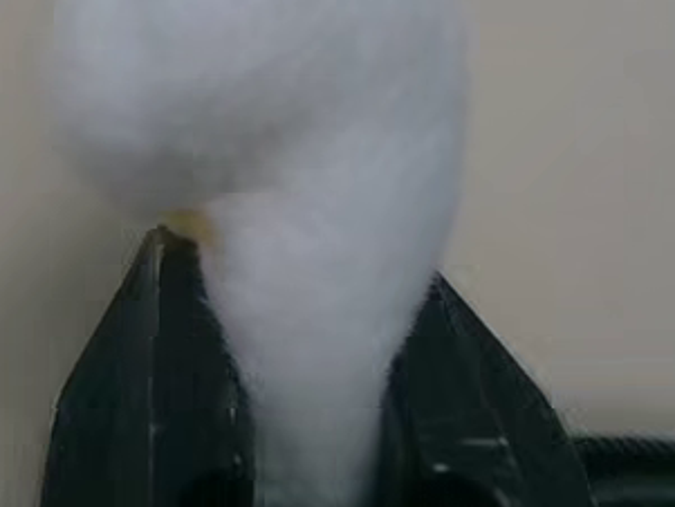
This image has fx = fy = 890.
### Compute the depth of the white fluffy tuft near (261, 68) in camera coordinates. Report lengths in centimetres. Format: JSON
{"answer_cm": 6.3}

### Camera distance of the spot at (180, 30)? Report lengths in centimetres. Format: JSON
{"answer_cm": 6.2}

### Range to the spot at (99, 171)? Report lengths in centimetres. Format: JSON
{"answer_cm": 7.0}

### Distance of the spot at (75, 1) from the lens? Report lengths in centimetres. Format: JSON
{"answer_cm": 7.4}

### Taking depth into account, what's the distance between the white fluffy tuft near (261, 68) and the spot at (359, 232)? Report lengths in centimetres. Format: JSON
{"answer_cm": 1.4}

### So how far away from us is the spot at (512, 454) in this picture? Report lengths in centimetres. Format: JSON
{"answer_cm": 6.5}

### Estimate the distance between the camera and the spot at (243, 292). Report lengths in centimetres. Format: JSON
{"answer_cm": 6.6}

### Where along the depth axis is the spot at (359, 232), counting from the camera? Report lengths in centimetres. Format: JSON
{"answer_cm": 6.7}

